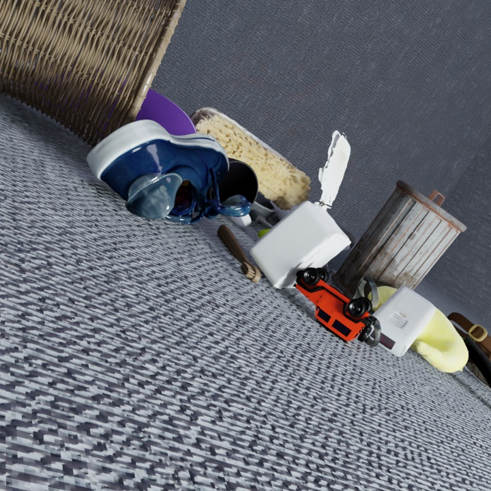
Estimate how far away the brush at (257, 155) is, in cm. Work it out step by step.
Edge pixels: (194, 111), (306, 200)
Actual span parallel to the image plane ≈ 25.0 cm
Span in pixels = √((306 − 194)² + (200 − 111)²) = 143 px
Focal length ≈ 630 px
Distance = focal length × actual span / span in pixels = 630 × 25.0 / 143 = 110.1 cm
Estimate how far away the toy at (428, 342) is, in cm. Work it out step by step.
Edge pixels: (378, 286), (462, 369)
Actual span parallel to the image plane ≈ 16.9 cm
Span in pixels = √((462 − 378)² + (369 − 286)²) = 118 px
Distance = focal length × actual span / span in pixels = 630 × 16.9 / 118 = 90.2 cm
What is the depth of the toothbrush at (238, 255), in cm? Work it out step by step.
Edge pixels: (219, 226), (258, 281)
Actual span parallel to the image plane ≈ 7.9 cm
Span in pixels = √((258 − 219)² + (281 − 226)²) = 67 px
Distance = focal length × actual span / span in pixels = 630 × 7.9 / 67 = 74.3 cm
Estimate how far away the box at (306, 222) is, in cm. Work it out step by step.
Edge pixels: (350, 146), (262, 271)
Actual span parallel to the image plane ≈ 17.8 cm
Span in pixels = √((350 − 262)² + (271 − 146)²) = 153 px
Distance = focal length × actual span / span in pixels = 630 × 17.8 / 153 = 73.3 cm
